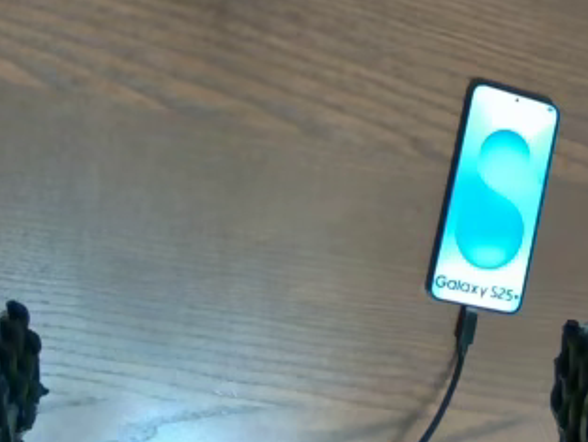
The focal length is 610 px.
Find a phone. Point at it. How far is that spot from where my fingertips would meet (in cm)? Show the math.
Where the fingertips would meet: at (295, 364), depth: about 9.5 cm
Phone: at (478, 271), depth: about 43.8 cm
Ahead = object depth - fingertip depth = 43.8 - 9.5 = 34.3 cm
Right of the fingertips: about 12.7 cm
Down from the fingertips: about 5.5 cm
Total distance = sqrt(ahead^2 + right^2 + down^2) = sqrt(34.3^2 + 12.7^2 + 5.5^2) = 37.0 cm
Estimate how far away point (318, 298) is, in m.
0.411
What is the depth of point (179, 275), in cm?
38.7
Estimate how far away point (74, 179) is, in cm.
37.2
